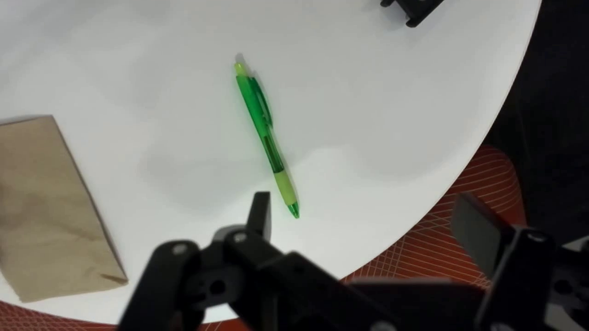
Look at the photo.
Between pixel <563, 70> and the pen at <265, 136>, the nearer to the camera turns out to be the pen at <265, 136>.
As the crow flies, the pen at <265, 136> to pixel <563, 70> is 46.3 inches.
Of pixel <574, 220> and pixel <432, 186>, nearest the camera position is pixel <432, 186>.
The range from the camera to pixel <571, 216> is 49.5 inches.
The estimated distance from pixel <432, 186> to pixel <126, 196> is 10.3 inches.
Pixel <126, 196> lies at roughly 11.2 inches from the camera.
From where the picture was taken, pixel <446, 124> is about 10.8 inches away.
